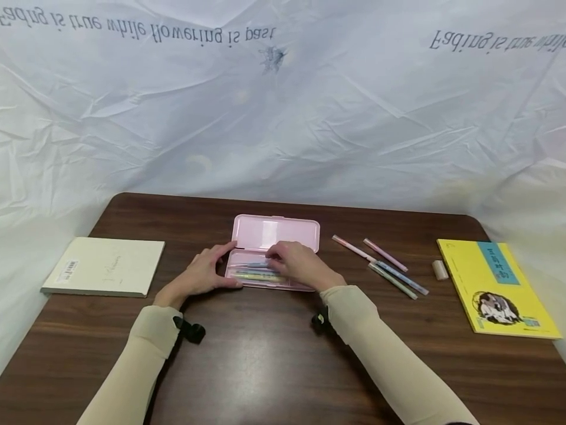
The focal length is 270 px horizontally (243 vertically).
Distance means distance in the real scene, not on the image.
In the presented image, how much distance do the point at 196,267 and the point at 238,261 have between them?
0.339 feet

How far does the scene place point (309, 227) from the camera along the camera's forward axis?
63.3cm

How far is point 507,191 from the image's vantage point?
67.9 cm

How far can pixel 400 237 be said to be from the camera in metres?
0.70

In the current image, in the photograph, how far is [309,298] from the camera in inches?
22.66

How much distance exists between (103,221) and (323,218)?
56.6cm

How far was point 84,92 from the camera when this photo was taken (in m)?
0.45

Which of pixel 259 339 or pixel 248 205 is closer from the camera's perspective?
pixel 259 339

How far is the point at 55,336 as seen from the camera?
0.47m

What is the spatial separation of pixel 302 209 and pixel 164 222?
0.37m

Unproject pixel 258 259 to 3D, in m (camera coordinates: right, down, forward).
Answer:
(-0.056, 0.118, 0.615)

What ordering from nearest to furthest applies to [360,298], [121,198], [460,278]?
[360,298], [460,278], [121,198]

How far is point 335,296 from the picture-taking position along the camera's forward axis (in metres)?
0.46

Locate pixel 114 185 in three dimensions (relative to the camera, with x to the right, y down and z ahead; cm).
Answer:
(-43.3, -7.8, 68.2)

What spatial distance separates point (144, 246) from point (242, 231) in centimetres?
23.2

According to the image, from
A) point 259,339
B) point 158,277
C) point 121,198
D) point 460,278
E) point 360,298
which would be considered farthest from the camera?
point 121,198

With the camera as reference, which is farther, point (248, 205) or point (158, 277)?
point (248, 205)

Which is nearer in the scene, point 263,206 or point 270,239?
point 270,239

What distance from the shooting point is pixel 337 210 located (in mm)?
778

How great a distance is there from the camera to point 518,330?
0.56m

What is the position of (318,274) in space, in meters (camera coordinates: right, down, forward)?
(0.064, 0.125, 0.500)

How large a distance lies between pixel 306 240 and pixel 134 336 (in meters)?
0.38

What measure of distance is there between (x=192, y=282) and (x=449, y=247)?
23.76 inches
